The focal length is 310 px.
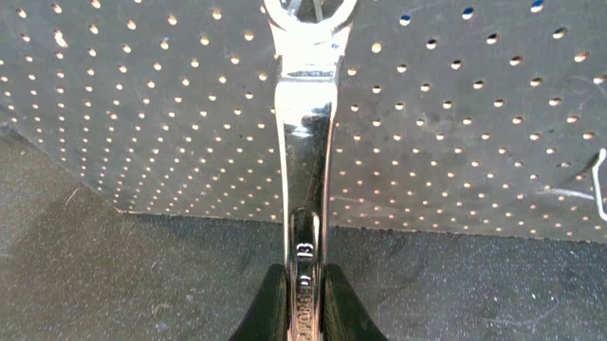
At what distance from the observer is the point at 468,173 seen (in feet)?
0.708

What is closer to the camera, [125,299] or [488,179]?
[488,179]

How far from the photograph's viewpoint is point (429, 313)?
0.255 metres

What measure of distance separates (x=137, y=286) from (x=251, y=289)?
13.0cm

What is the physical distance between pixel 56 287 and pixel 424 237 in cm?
40.6

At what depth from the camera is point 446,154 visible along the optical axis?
205mm

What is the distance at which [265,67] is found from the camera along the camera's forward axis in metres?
0.175

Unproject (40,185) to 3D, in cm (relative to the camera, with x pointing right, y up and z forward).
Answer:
(-38.0, -2.0, 45.1)

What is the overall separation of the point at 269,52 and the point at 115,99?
128mm

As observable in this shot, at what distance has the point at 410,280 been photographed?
27.1 cm

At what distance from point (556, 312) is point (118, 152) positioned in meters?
0.385

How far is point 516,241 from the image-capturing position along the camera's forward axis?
0.882ft

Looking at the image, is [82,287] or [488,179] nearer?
[488,179]

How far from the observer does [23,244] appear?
394 mm

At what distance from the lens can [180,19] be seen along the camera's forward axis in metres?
0.161

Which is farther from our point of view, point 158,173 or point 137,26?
point 158,173

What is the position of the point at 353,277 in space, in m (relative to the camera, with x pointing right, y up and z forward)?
(0.052, -0.098, 0.284)

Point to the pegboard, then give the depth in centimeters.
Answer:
[474,123], 17.9 centimeters

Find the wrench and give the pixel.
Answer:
[303, 142]
